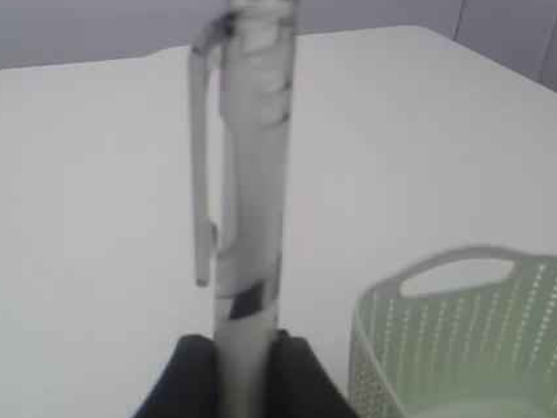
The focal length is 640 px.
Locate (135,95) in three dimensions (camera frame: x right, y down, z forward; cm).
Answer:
(-15.4, -12.3, 68.6)

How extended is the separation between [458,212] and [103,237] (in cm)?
28.9

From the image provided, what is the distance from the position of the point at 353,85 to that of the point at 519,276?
450 millimetres

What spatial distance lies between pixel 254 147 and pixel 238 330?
1.25 inches

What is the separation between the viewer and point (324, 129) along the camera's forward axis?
25.85 inches

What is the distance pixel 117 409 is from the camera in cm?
34.2

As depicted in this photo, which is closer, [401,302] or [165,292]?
[401,302]

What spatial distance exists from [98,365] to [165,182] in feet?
0.688

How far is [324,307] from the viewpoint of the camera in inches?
16.89

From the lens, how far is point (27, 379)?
35.2 cm

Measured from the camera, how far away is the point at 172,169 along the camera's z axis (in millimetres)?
562

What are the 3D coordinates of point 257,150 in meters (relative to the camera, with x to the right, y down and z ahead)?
(-0.003, -0.009, 0.095)

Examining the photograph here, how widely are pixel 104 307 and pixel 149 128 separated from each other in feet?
0.858

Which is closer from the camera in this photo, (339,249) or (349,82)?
(339,249)

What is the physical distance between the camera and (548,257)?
1.149 feet

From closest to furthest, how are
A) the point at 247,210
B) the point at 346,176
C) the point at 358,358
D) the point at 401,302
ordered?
the point at 247,210 → the point at 358,358 → the point at 401,302 → the point at 346,176

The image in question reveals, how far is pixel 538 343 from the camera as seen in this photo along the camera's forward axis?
1.207 ft

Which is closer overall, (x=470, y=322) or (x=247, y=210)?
(x=247, y=210)

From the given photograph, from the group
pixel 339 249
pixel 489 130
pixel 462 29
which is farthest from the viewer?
pixel 462 29

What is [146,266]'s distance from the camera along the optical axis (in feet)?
1.463

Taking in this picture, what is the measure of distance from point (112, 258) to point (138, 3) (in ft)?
1.561

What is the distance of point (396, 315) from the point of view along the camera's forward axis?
1.079 feet

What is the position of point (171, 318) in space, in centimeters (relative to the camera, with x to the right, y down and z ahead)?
(-6.9, 7.0, 40.5)
